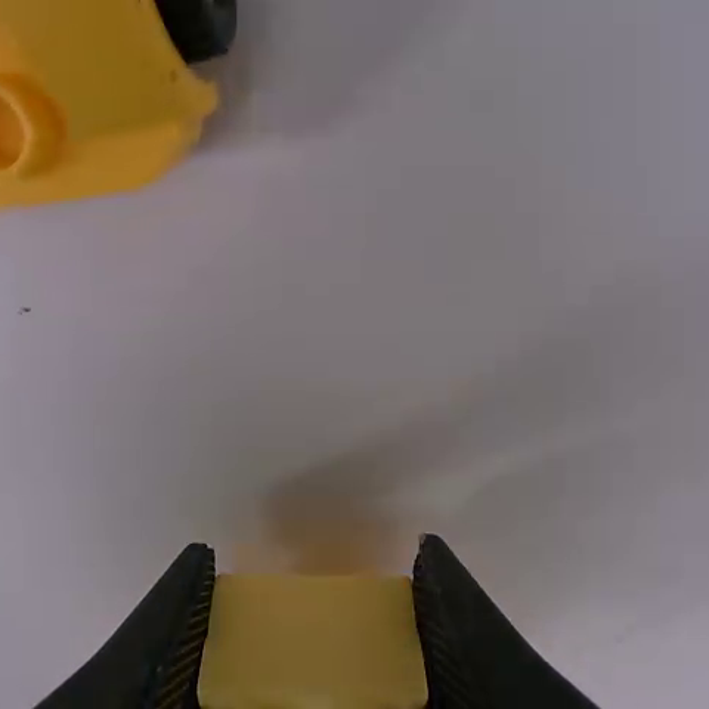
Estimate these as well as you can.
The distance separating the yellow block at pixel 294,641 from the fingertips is 1.4 cm.
